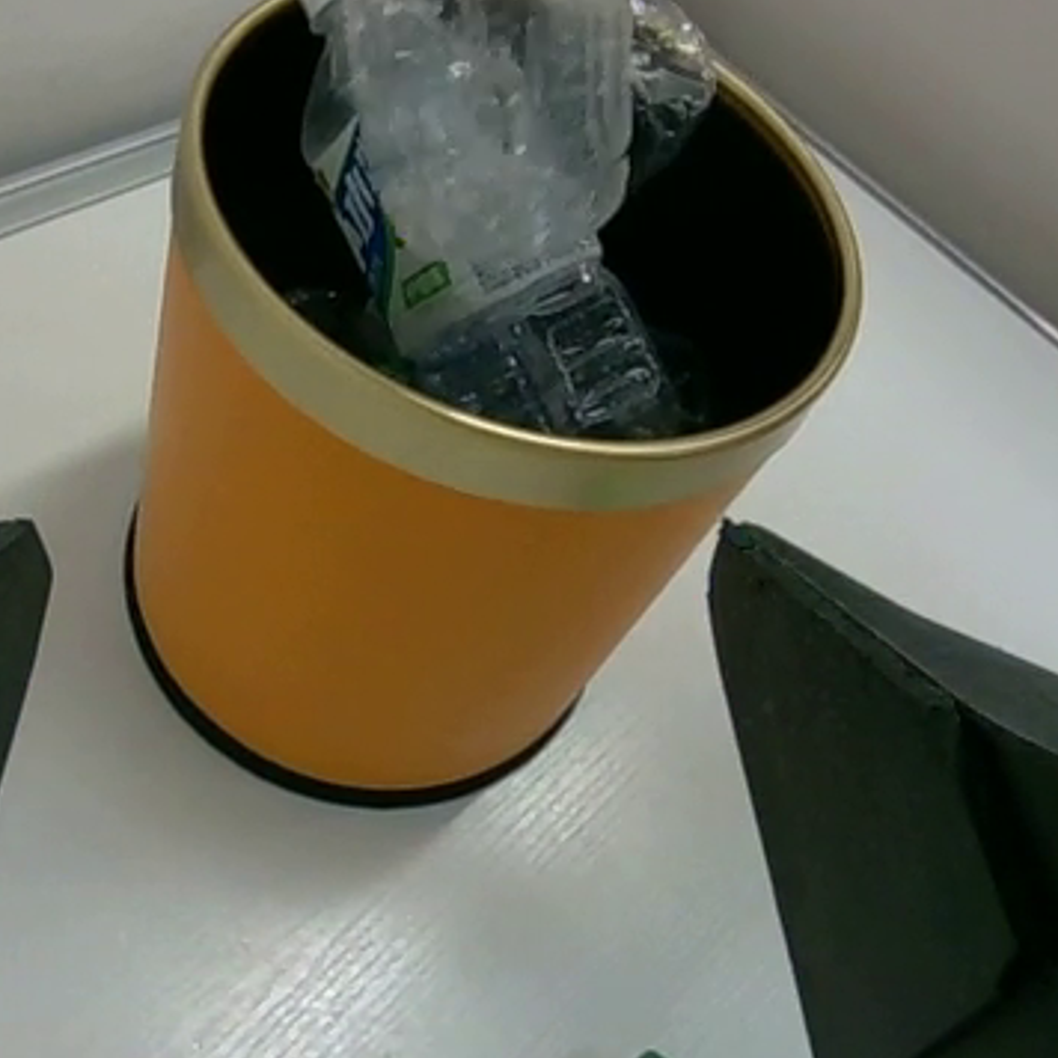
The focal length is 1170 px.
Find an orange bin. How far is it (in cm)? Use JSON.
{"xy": [384, 583], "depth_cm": 36.7}
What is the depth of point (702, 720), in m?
0.565
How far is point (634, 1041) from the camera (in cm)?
46.9
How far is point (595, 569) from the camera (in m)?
0.363
